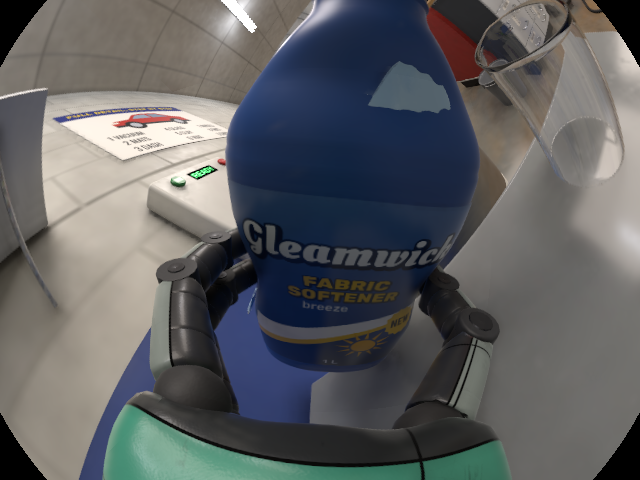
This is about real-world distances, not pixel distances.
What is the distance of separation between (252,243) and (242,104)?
0.181 feet

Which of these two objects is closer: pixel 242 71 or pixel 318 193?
pixel 318 193

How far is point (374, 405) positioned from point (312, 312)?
13.1 centimetres

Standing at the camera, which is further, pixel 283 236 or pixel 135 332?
pixel 135 332

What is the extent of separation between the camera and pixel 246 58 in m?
2.869

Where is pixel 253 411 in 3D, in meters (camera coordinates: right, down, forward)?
(-0.090, 0.233, 0.224)

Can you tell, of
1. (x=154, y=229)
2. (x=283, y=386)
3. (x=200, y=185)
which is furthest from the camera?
(x=200, y=185)

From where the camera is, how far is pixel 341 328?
0.374 feet

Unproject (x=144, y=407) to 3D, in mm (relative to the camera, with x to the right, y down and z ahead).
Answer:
(-29, 28, 20)

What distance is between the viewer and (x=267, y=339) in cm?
14.2

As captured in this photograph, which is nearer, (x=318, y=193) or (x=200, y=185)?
(x=318, y=193)

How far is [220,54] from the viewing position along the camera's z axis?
7.087 ft

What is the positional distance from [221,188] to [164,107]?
56.80 inches

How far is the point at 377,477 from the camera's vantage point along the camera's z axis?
0.62 inches

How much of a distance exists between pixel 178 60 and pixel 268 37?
2.432 m

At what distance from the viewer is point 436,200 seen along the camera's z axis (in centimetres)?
6.6

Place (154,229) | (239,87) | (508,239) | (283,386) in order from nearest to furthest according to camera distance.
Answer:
(508,239) → (283,386) → (154,229) → (239,87)

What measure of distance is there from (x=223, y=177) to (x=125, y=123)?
76.7 cm

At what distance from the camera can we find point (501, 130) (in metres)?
1.023

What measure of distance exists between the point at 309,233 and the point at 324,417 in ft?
0.816

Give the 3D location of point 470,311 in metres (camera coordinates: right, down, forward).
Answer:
(0.063, 0.030, 0.073)

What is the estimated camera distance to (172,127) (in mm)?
897

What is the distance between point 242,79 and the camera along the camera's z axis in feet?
10.879
